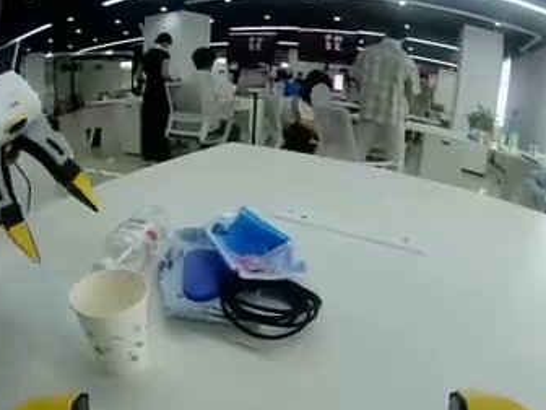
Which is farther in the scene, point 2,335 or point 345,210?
point 345,210

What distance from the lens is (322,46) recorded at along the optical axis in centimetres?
312.2

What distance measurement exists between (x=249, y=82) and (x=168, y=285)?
12.076 ft

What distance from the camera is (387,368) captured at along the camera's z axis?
298 millimetres

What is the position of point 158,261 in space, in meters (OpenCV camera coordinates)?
(-0.163, 0.077, 0.466)

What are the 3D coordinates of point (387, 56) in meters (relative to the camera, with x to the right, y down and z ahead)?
(0.886, -1.186, 2.412)

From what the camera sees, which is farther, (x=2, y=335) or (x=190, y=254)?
(x=190, y=254)

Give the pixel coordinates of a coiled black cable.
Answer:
[270, 308]

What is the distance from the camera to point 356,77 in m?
2.608

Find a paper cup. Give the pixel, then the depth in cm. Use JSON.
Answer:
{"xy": [111, 319], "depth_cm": 23.6}

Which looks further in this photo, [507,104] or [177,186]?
[507,104]

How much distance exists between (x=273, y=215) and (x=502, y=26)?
5.599m

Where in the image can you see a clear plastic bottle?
[132, 241]

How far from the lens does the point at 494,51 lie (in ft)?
14.061

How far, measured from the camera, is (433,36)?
4852 millimetres

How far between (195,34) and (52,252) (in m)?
6.143

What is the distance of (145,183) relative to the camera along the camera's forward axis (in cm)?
80.4

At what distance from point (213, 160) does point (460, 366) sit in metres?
0.900

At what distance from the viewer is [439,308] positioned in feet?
1.302

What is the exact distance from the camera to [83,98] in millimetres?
5223
